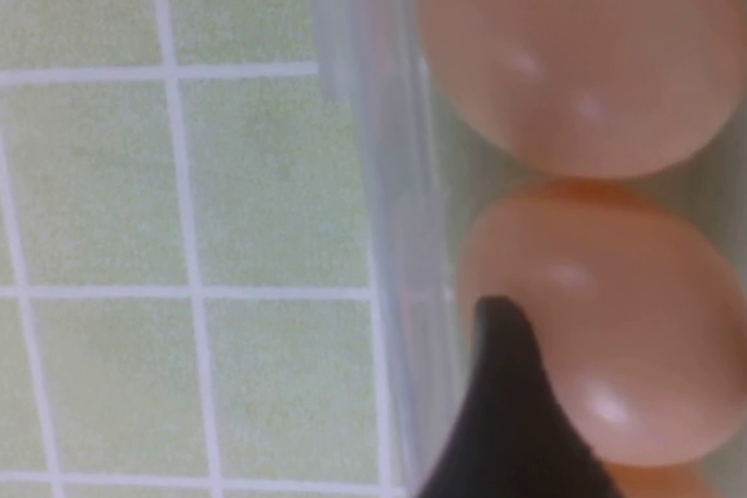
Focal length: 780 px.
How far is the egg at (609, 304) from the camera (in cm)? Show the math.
True size ≈ 5.3 cm
Endpoints: (502, 199), (736, 429)
Apparent size = √((736 − 502)² + (429 − 199)²) = 328 px
Depth = focal length × true size ÷ apparent size = 780 × 5.3 ÷ 328 = 12.6 cm
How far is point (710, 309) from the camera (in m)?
0.124
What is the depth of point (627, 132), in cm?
11.8
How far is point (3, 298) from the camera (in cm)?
18.2
